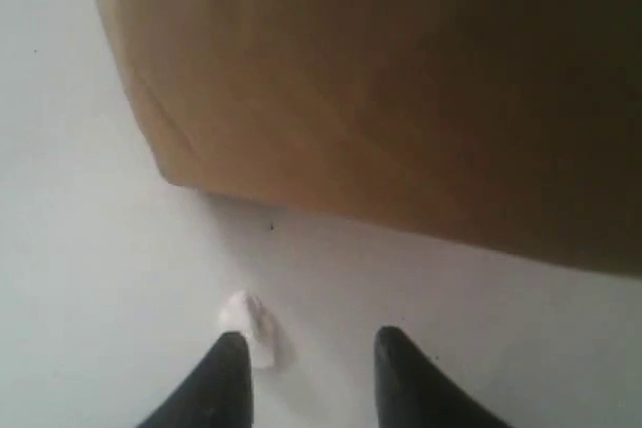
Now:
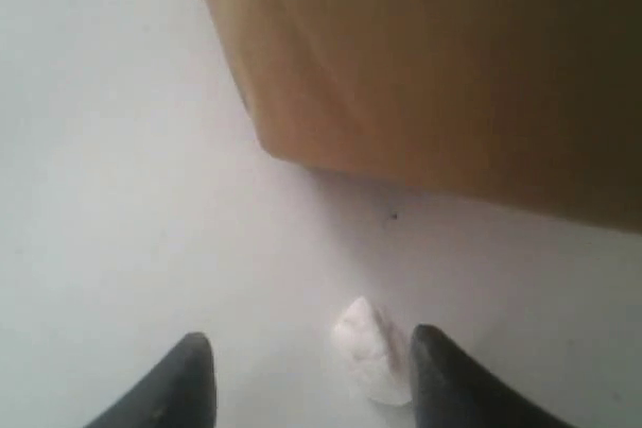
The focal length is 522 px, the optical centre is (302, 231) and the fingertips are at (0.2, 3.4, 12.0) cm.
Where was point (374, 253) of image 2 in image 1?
[252, 256]
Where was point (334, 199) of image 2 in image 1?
[222, 216]
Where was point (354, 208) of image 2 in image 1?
[238, 223]
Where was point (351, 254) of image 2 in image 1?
[234, 258]
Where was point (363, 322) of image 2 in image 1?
[239, 307]
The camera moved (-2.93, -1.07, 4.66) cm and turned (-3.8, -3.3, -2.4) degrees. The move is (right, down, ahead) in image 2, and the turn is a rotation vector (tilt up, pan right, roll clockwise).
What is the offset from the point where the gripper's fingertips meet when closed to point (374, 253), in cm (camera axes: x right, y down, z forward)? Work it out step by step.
Same point in image 1: (252, 256)
Lens distortion: small
With the camera's turn undone = (252, 256) rotated by (3.8, 3.3, 2.4) degrees = (282, 220)
Parallax in x = 282 - 374 = -92 px
Pixels from centre = 282 - 302 = -20 px
Depth = (focal length * move right - pixels from centre * move ahead) / parallax = (522 * (-2.93) - (-20) * 4.66) / (-92) = (-1529.46 - (-93.2)) / (-92) = -1436.26 / (-92) = 15.6 cm
Right of the camera = (x - centre x) * depth / focal length = (374 - 302) * 15.6 / 522 = 2.2 cm
Down from the camera = (y - centre y) * depth / focal length = (253 - 231) * 15.6 / 522 = 0.7 cm
Offset = (right, down, depth) - fingertips = (2.2, 0.7, 15.6) - (0.2, 3.4, 12.0) = (2.0, -2.7, 3.6) cm
Between the fingers? no
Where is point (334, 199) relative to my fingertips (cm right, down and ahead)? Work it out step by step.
Same point in image 1: (222, 216)
Lens distortion: small
With the camera's turn undone = (222, 216) rotated by (3.8, 3.3, 2.4) degrees = (254, 179)
Parallax in x = 254 - 334 = -80 px
Pixels from centre = 254 - 302 = -48 px
Depth = (focal length * move right - pixels from centre * move ahead) / parallax = (522 * (-2.93) - (-48) * 4.66) / (-80) = (-1529.46 - (-223.68)) / (-80) = -1305.78 / (-80) = 16.3 cm
Right of the camera = (x - centre x) * depth / focal length = (334 - 302) * 16.3 / 522 = 1.0 cm
Down from the camera = (y - centre y) * depth / focal length = (199 - 231) * 16.3 / 522 = -1.0 cm
Offset = (right, down, depth) - fingertips = (1.0, -1.0, 16.3) - (0.2, 3.4, 12.0) = (0.8, -4.4, 4.3) cm
Between the fingers? no
